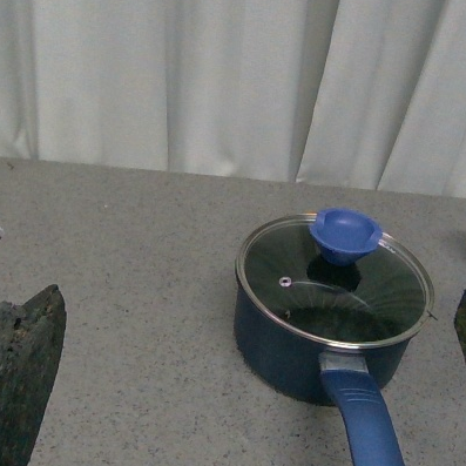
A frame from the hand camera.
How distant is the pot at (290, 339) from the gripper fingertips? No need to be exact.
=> 27 cm
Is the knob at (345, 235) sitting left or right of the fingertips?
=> right
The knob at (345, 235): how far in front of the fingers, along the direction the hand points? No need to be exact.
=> 25 cm
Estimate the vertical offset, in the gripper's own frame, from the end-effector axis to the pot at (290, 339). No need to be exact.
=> 19 cm down
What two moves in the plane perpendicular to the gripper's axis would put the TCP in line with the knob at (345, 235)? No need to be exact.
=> 10 cm to the right / 14 cm down
